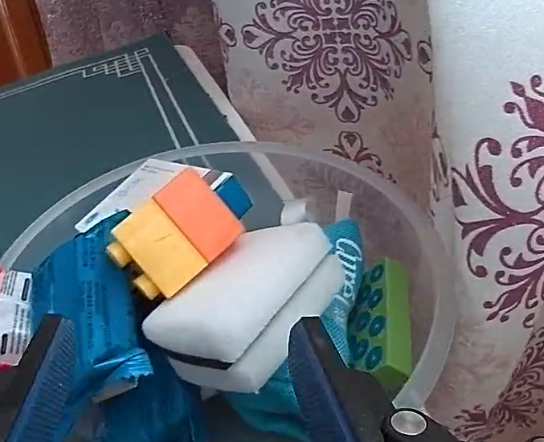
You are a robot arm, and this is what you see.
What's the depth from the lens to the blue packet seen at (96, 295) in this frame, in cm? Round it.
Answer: 17cm.
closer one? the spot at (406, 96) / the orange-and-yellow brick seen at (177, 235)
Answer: The orange-and-yellow brick seen at (177, 235).
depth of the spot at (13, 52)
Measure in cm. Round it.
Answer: 84cm.
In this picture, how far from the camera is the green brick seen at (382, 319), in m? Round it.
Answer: 0.20m.
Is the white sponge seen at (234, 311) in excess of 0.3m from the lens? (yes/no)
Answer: No.
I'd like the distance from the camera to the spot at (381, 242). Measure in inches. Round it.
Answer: 10in.
